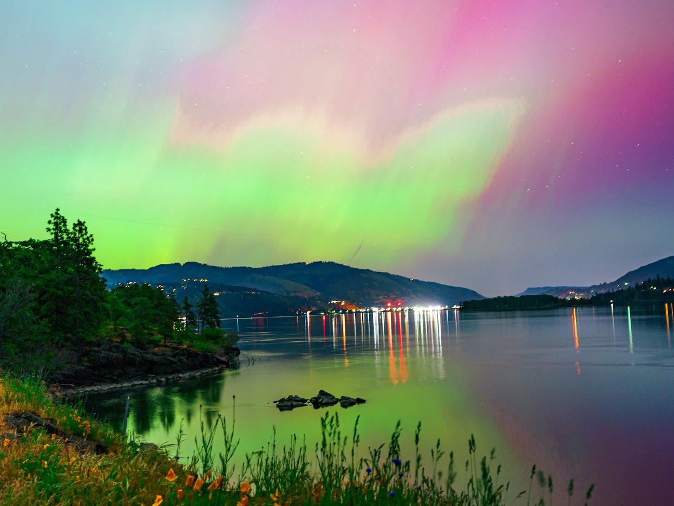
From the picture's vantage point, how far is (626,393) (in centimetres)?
5551

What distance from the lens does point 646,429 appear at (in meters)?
41.7

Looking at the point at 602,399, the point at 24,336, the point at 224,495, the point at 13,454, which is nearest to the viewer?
the point at 224,495

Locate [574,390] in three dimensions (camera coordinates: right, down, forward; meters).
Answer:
(24.28, 14.19, 57.95)

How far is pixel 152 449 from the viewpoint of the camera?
856 centimetres

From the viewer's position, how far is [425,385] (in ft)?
215

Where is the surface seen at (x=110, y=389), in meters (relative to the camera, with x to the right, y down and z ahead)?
(-27.17, 16.30, 63.96)

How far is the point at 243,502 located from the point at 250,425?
138 ft

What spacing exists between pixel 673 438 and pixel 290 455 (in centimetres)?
4041

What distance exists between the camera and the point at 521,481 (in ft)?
96.0

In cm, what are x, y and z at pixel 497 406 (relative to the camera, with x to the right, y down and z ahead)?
(1480, 1427, 5188)

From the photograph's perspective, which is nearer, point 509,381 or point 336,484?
point 336,484

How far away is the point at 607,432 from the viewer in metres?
40.9

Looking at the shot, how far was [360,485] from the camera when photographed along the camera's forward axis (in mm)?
6922

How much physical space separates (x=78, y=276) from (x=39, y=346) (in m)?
14.0

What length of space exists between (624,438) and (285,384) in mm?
39888

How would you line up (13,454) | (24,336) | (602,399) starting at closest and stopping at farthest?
(13,454)
(24,336)
(602,399)

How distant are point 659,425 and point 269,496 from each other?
149ft

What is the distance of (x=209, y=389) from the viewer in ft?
218

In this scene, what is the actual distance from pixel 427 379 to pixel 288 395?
791 inches

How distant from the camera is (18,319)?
133ft

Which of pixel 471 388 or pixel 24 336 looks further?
pixel 471 388

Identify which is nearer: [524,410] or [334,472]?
[334,472]
